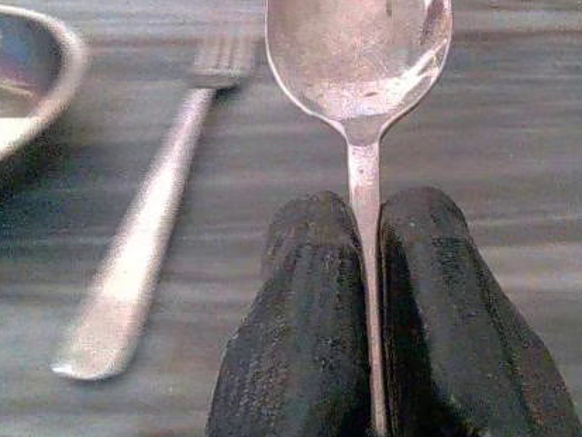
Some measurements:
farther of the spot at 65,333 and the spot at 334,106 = the spot at 65,333
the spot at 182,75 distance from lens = 24.4 cm
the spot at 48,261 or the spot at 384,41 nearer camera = the spot at 384,41
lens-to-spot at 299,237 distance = 8.0 cm
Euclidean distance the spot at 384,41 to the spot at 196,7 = 20.9 cm
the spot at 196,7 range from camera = 29.9 cm
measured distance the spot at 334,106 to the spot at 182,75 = 14.1 cm
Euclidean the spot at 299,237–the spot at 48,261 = 11.6 cm
